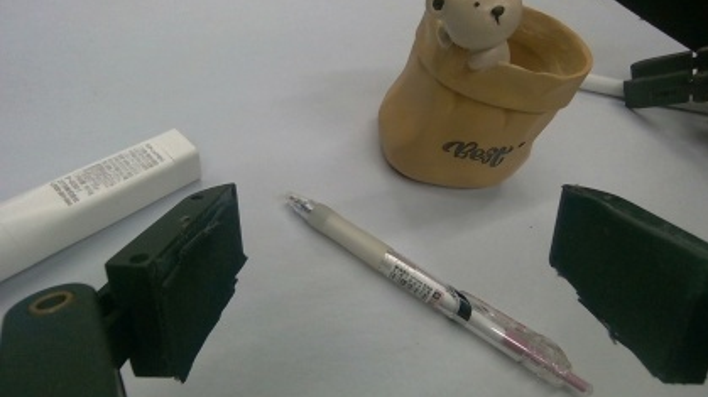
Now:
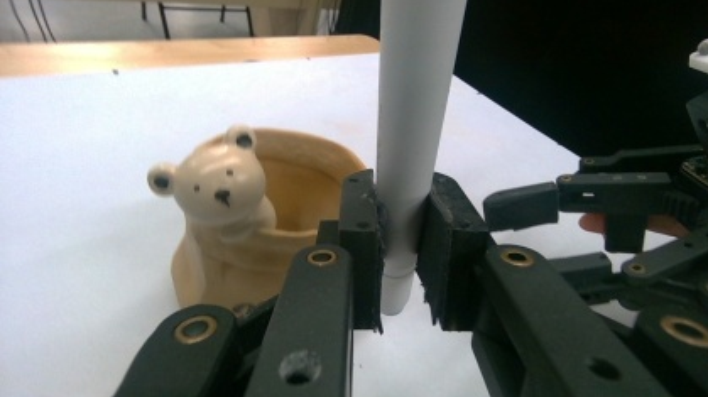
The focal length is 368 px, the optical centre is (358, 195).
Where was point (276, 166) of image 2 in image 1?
hidden
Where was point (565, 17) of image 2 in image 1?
out of view
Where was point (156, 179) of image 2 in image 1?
[434, 1]
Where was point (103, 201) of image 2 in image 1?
[305, 68]
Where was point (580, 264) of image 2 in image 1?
moved
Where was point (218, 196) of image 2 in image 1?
[493, 13]
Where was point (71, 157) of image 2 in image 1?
[275, 32]
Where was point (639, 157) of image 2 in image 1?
moved
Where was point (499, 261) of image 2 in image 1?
on the gripper
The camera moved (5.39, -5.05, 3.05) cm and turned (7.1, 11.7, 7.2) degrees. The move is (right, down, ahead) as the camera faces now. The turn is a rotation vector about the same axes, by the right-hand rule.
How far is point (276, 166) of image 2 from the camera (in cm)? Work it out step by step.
In image 1: hidden, so can't triangulate
Depth ≈ 18.3 cm
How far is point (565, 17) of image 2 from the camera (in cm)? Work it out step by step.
In image 1: out of view, so can't triangulate
Depth ≈ 82.9 cm
